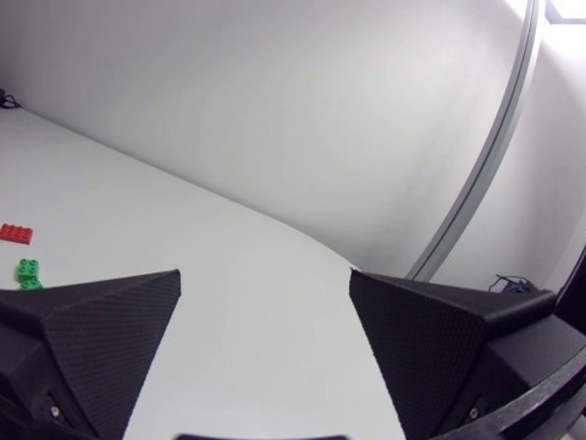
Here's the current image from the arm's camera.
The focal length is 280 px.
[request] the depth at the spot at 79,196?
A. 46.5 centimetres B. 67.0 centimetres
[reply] A
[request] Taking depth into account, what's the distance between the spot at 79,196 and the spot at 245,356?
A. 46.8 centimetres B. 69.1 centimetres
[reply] A
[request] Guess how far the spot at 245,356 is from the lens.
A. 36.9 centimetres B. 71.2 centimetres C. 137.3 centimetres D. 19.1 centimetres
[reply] A
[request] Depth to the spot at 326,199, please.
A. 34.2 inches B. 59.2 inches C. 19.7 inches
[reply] A
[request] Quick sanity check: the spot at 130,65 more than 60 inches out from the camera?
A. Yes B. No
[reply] B
